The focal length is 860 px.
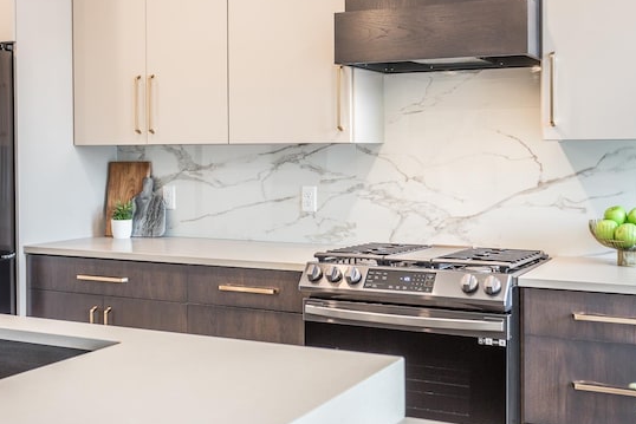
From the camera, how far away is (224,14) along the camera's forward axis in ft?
11.7

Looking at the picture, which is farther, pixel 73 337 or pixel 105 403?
pixel 73 337

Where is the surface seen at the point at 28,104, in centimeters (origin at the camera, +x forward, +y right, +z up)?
(373, -124, 46)

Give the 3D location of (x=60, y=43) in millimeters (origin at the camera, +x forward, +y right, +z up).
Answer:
(3908, -1160, 763)

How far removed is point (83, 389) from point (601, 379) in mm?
1690

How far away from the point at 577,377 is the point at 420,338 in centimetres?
50

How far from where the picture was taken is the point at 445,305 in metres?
2.77

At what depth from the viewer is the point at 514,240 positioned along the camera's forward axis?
3.37 m

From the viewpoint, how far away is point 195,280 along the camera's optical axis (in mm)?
3346

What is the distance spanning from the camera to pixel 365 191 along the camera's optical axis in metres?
3.66

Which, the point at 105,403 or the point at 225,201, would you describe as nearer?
the point at 105,403

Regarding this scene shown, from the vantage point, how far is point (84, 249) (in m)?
3.60

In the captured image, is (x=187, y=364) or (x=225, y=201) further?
(x=225, y=201)

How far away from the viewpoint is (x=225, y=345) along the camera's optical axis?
6.08 feet

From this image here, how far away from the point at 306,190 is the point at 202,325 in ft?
2.63

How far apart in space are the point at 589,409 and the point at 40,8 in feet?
9.16

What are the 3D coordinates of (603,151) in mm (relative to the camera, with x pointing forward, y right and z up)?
(3173, 1054, 222)

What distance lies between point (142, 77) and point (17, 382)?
2.42 metres

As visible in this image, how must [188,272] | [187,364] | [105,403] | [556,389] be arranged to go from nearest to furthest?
1. [105,403]
2. [187,364]
3. [556,389]
4. [188,272]

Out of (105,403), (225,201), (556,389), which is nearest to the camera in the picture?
(105,403)

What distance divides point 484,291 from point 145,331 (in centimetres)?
113

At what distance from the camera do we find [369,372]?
5.19 ft

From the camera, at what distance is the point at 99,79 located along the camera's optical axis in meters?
3.91
